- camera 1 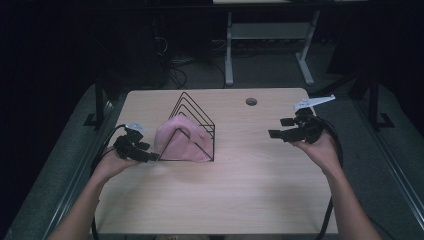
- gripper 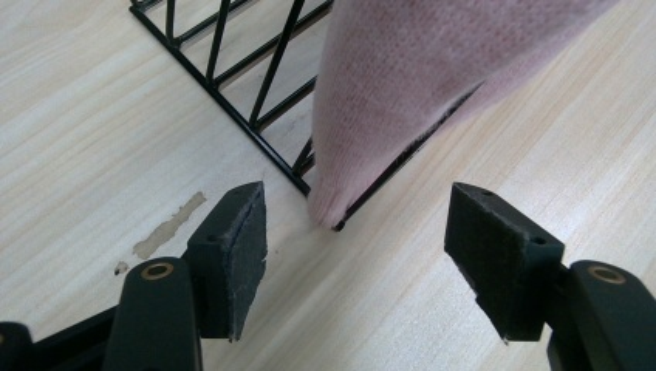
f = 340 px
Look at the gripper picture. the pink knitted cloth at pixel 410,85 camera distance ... 0.068 meters
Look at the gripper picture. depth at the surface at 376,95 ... 0.072 meters
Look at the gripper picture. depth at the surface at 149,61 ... 0.175 meters
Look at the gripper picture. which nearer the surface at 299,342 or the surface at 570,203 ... The surface at 299,342
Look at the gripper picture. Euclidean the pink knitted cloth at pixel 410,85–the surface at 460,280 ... 0.123 meters
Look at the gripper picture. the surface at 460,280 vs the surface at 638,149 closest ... The surface at 460,280
